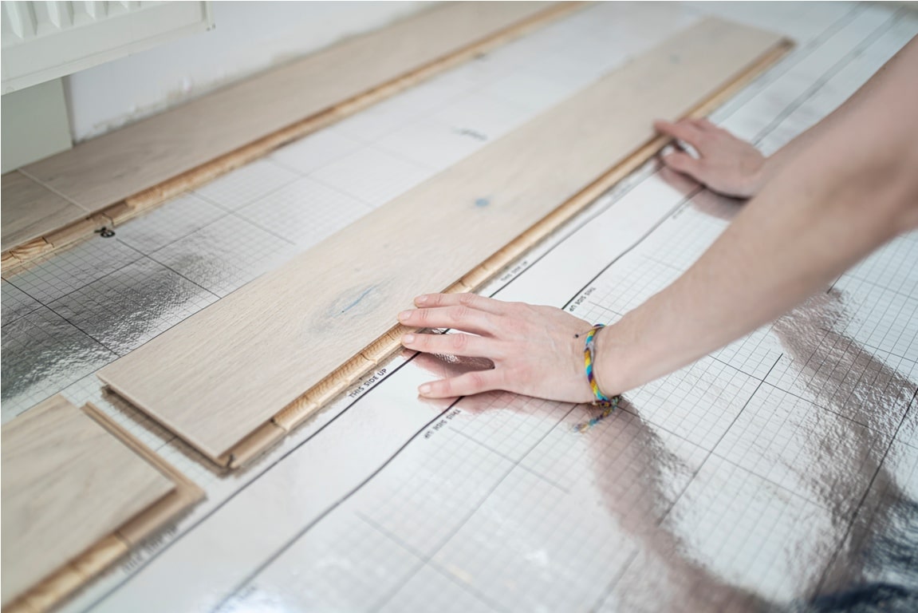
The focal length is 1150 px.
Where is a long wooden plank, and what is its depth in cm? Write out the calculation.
Pixel: (411, 249)
Edges: (154, 414), (765, 33)
Apparent span = sqrt((765 - 154)**2 + (414 - 33)**2) = 720 px
Actual span ~ 68.2 cm
Depth = focal length * actual span / apparent span = 1150 * 68.2 / 720 = 108.9 cm
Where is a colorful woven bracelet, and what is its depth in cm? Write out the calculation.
Pixel: (589, 370)
Edges: (589, 329), (603, 407)
Apparent span = sqrt((603 - 589)**2 + (407 - 329)**2) = 79 px
Actual span ~ 6.4 cm
Depth = focal length * actual span / apparent span = 1150 * 6.4 / 79 = 93.2 cm
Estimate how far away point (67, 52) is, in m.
1.039
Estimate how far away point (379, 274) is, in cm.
106.5
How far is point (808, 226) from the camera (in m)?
0.776
